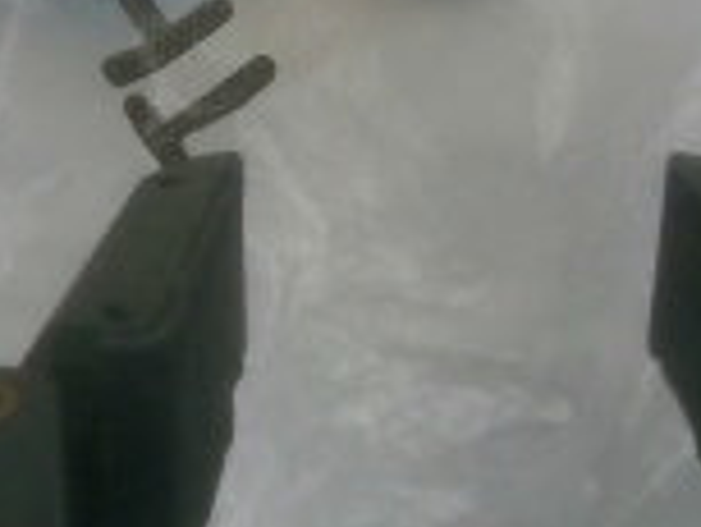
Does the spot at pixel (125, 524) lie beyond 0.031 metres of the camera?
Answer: yes
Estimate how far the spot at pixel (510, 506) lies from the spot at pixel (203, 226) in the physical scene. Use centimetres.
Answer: 9.2
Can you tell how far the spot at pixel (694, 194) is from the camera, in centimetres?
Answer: 9.4
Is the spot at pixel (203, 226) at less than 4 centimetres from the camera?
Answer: no
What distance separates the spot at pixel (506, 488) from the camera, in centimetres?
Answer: 16.4
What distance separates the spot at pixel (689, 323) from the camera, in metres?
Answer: 0.095
